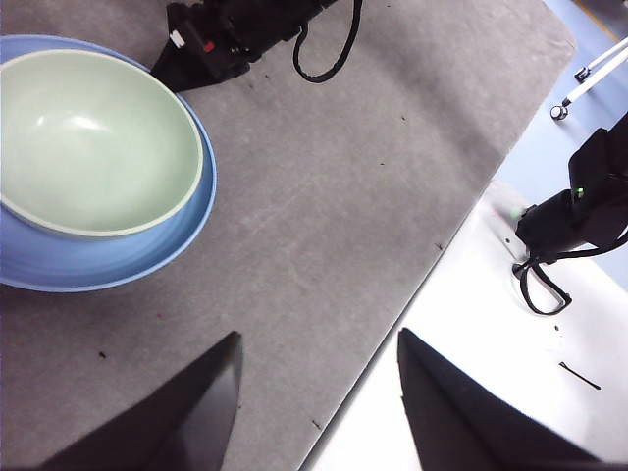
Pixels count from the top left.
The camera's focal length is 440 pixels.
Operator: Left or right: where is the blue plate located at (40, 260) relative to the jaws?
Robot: Left.
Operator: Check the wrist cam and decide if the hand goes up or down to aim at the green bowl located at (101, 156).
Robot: Up.
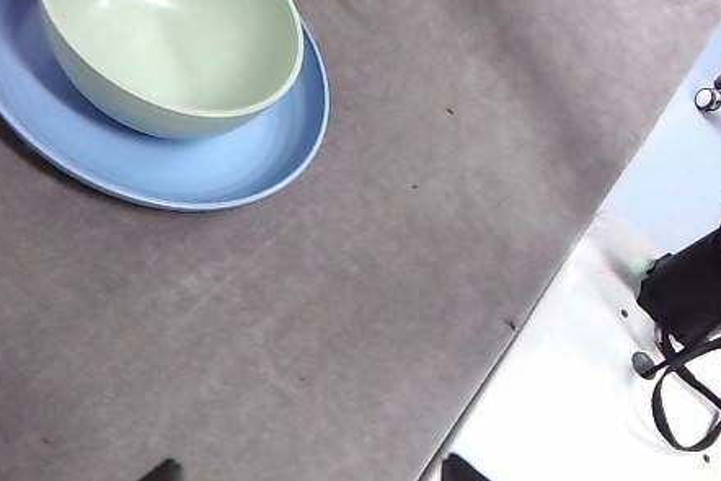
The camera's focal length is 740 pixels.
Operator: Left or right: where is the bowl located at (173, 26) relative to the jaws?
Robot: Left.
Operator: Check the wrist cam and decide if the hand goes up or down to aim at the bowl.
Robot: Up.
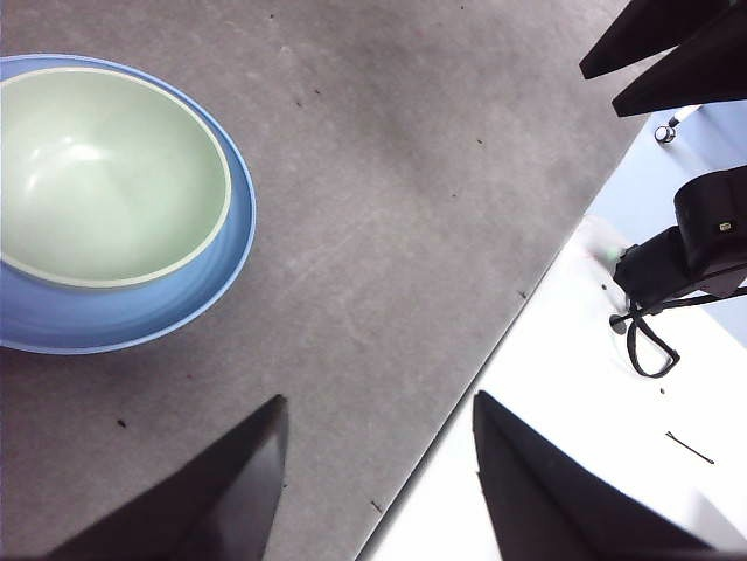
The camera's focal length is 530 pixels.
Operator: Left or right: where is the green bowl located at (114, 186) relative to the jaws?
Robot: Left.
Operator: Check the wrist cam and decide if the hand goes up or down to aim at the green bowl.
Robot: Up.
